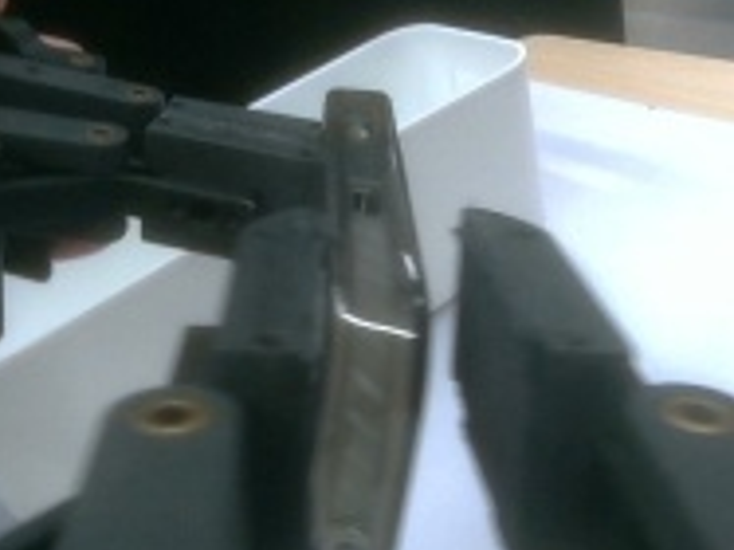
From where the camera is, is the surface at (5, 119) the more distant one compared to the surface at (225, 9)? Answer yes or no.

No

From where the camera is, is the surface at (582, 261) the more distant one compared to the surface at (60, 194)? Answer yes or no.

Yes

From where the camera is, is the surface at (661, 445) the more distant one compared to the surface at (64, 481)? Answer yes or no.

No

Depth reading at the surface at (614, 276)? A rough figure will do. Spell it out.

Thirty-seven centimetres

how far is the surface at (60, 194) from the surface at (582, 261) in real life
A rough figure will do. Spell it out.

Twenty-nine centimetres

